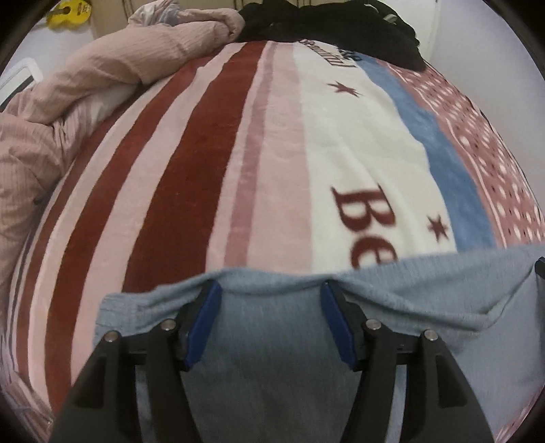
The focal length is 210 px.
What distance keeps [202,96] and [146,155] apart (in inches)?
5.25

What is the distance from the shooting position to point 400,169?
0.17 meters

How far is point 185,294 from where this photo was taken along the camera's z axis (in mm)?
116

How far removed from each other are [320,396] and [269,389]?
0.03 metres

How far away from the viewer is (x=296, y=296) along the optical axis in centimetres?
11.8

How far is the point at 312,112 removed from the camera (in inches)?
8.40

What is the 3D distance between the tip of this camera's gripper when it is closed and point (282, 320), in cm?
2.8

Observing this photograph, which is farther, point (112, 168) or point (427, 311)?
point (112, 168)

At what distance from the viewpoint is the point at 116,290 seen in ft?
0.44

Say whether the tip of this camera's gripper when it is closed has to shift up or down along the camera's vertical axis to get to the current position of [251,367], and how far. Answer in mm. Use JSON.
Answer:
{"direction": "down", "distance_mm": 41}

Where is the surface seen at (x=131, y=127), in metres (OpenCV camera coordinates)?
(-0.230, -0.168, 0.260)

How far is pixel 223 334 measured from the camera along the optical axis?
0.337ft

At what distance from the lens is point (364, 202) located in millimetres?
154

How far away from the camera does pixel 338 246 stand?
14.0 cm

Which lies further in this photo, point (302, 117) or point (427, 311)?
point (302, 117)

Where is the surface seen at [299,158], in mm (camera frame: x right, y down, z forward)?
(26, -64, 180)

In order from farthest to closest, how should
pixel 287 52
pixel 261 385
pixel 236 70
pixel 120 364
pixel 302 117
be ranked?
pixel 287 52 → pixel 236 70 → pixel 302 117 → pixel 261 385 → pixel 120 364

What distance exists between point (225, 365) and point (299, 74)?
383 mm

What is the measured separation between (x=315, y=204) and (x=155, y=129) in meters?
0.25

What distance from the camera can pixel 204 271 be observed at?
0.14 meters

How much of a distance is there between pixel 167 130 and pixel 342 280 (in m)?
0.27

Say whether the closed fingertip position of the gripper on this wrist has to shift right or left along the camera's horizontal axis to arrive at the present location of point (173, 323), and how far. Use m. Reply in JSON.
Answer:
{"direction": "left", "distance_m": 0.040}

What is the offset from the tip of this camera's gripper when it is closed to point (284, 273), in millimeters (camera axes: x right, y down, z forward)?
(9, -6, 3)

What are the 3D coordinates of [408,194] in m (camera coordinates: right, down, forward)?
(0.122, -0.031, 0.155)

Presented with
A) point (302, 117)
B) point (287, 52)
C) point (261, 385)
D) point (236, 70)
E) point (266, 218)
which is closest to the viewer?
point (261, 385)

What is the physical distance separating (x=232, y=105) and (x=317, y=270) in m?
0.23

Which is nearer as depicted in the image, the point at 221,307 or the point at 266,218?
the point at 221,307
